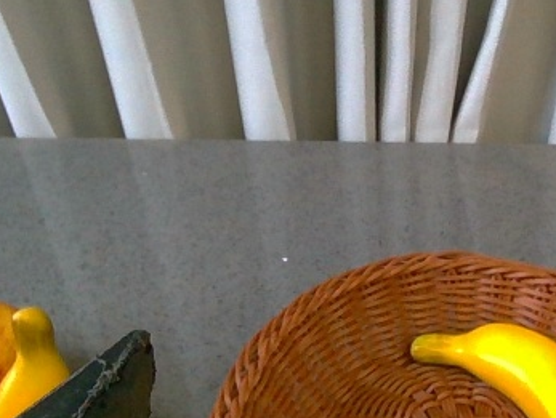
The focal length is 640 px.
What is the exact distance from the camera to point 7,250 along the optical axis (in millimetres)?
554

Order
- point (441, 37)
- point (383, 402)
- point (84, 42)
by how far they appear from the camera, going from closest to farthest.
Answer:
1. point (383, 402)
2. point (441, 37)
3. point (84, 42)

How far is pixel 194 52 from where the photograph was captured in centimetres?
67.8

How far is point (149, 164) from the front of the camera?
659 mm

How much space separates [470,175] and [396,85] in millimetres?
112

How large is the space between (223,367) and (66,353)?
0.108m

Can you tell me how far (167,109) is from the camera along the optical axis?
68.3 centimetres

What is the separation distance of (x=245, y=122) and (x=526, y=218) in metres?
0.309

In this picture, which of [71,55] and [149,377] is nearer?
[149,377]

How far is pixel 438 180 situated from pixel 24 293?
14.09 inches

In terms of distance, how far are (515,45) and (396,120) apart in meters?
0.135

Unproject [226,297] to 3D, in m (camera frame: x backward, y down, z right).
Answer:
(-0.475, 0.064, -0.036)

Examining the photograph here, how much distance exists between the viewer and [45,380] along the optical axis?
0.322m

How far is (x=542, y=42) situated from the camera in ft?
1.889

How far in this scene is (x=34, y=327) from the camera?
33.8cm

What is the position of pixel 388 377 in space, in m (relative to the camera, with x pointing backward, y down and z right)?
(-0.370, 0.099, 0.065)

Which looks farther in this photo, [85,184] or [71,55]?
[71,55]

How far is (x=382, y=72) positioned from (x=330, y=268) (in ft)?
0.734

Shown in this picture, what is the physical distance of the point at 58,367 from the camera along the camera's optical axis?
331 millimetres

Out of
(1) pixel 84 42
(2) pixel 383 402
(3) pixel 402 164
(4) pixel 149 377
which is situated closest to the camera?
(4) pixel 149 377

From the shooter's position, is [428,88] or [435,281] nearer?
[435,281]

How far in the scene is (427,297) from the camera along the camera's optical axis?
37.9 cm

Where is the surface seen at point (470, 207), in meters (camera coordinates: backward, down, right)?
(-0.541, -0.001, 0.168)
